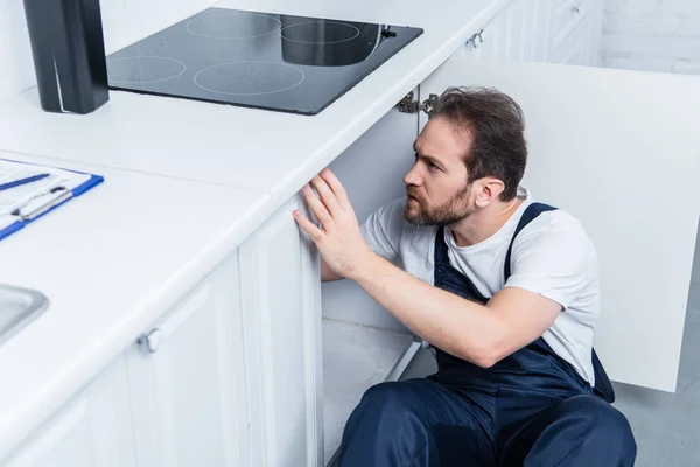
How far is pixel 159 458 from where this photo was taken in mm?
1178

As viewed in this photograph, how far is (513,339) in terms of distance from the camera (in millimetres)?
1610

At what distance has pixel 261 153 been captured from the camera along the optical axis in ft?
4.45

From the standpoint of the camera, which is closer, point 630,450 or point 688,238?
point 630,450

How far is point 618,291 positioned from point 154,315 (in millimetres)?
1255

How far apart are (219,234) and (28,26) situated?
0.56m

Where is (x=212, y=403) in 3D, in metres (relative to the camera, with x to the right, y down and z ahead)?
(-0.18, 0.22, 1.28)

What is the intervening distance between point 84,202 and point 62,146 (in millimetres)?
214

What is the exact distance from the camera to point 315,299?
1564 millimetres

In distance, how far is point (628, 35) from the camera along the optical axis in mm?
4055

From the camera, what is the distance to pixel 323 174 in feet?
4.76

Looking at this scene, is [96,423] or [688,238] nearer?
[96,423]

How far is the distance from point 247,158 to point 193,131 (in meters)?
0.14

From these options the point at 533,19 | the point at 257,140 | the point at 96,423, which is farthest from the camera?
the point at 533,19

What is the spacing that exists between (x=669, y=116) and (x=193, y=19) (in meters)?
0.96

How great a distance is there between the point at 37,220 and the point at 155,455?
31 centimetres

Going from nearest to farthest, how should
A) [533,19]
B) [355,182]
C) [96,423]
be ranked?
[96,423]
[355,182]
[533,19]

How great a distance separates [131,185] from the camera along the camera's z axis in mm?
1255

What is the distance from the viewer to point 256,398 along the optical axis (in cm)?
140

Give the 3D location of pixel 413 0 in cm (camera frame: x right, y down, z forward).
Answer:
(14, -52, 221)

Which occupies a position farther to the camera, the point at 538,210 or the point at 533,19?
the point at 533,19

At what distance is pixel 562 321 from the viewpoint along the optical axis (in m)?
1.80

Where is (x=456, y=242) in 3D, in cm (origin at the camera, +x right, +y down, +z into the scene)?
(20, 2, 186)
